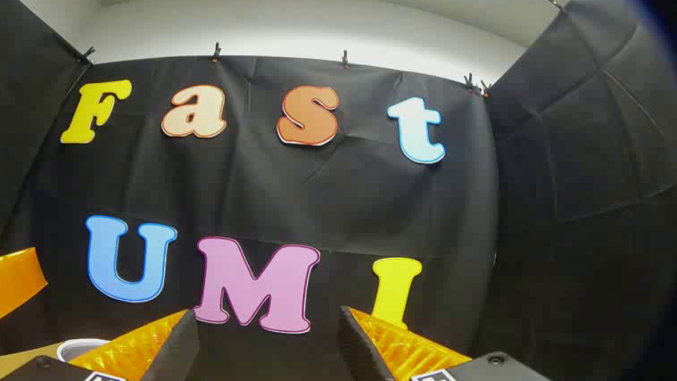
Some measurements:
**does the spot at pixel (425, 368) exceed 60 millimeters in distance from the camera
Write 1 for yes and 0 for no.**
1

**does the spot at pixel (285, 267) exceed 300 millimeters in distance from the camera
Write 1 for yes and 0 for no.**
1

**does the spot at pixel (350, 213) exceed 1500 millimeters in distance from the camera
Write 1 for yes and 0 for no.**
0

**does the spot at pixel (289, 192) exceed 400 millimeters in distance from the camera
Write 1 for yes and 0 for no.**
1

